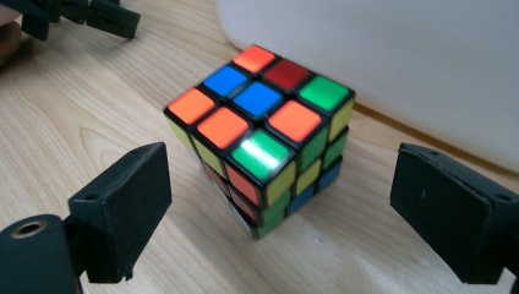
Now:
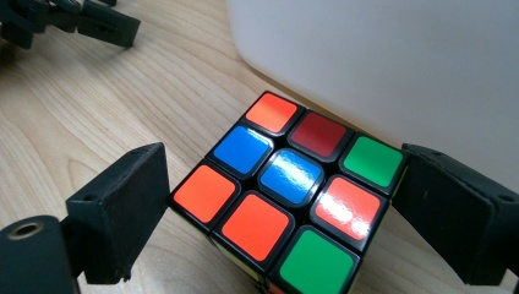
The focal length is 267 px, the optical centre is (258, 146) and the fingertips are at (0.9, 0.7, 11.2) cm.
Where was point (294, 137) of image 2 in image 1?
[266, 75]
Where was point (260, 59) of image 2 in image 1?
[242, 37]
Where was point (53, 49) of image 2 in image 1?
[64, 43]
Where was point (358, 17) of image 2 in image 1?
out of view
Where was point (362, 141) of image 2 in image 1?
[320, 80]
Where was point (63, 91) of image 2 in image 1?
[74, 76]
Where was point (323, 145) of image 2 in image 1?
[288, 81]
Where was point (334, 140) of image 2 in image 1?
[298, 78]
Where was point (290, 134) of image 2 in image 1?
[264, 73]
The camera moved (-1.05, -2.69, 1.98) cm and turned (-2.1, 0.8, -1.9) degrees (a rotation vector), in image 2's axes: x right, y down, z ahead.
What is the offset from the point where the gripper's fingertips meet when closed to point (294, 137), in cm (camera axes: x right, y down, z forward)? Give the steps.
Same point in image 1: (266, 75)
Lens distortion: small
With the camera's turn undone = (266, 75) rotated by (2.1, -0.8, 1.9) degrees = (265, 65)
Shift in y = 65 - 137 = -72 px
Pixels from centre = 65 - 146 = -81 px
Depth = (focal length × move down - pixels from centre × move ahead) / shift = (267 × (-2.69) - (-81) × 1.98) / (-72) = (-718.23 - (-160.38)) / (-72) = -557.85 / (-72) = 7.7 cm
Right of the camera = (x - centre x) × depth / focal length = (294 - 258) × 7.7 / 267 = 1.0 cm
Down from the camera = (y - centre y) × depth / focal length = (137 - 146) × 7.7 / 267 = -0.3 cm
From the fingertips = (right, down, depth) - fingertips = (1.0, -0.3, 7.7) - (0.9, 0.7, 11.2) = (0.1, -1.0, -3.5) cm
Between the fingers? no
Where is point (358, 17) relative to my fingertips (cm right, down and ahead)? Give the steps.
Same point in image 1: out of view, so can't triangulate
Estimated depth ≈ 10.4 cm
Right of the camera = (x - centre x) × depth / focal length = (358 - 258) × 10.4 / 267 = 3.9 cm
Down from the camera = (y - centre y) × depth / focal length = (17 - 146) × 10.4 / 267 = -5.0 cm
From the fingertips = (right, down, depth) - fingertips = (3.9, -5.0, 10.4) - (0.9, 0.7, 11.2) = (3.0, -5.7, -0.8) cm
Between the fingers? no
